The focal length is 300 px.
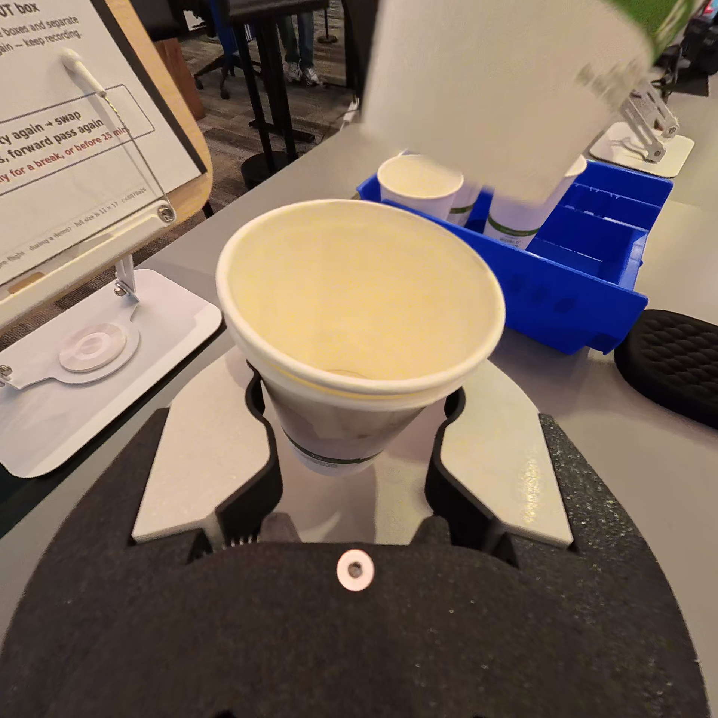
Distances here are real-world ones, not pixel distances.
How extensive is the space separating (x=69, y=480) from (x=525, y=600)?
346mm

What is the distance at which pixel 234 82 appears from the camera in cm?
284.2

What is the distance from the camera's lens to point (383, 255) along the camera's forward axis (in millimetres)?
131

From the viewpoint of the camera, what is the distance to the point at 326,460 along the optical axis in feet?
0.441

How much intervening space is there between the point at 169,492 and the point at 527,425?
0.090 meters

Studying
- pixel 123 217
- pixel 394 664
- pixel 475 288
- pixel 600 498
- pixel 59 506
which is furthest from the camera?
pixel 59 506

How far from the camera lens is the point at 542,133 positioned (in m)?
0.068

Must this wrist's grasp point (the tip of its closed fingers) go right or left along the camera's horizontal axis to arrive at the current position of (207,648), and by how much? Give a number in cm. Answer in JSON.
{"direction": "left", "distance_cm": 2.0}

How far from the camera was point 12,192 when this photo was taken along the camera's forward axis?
0.176 meters

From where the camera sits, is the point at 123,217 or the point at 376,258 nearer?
the point at 376,258

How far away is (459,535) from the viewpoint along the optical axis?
0.231 feet

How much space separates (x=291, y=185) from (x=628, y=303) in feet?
1.648

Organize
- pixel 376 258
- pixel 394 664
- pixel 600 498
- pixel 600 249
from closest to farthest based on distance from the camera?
pixel 394 664 < pixel 600 498 < pixel 376 258 < pixel 600 249

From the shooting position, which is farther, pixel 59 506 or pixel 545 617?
pixel 59 506

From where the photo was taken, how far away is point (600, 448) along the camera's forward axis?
27.3 centimetres

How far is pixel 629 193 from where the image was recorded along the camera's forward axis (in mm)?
352

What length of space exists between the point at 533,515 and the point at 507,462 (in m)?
0.013

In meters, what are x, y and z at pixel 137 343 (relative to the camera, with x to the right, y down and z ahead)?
(-0.238, -0.017, 0.323)

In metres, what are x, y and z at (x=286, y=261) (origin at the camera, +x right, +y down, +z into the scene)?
(-0.029, -0.039, 0.119)

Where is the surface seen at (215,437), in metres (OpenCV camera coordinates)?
(-0.037, 0.020, 0.077)

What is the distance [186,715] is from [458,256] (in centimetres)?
12.8

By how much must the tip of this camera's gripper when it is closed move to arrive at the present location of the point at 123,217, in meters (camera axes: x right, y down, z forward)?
(-0.168, -0.094, 0.072)

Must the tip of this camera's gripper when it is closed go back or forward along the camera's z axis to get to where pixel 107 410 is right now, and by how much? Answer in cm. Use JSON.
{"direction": "forward", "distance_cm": 14.0}

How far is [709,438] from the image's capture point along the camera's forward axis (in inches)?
10.98

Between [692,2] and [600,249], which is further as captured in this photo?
[600,249]

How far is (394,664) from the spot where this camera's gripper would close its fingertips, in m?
0.115
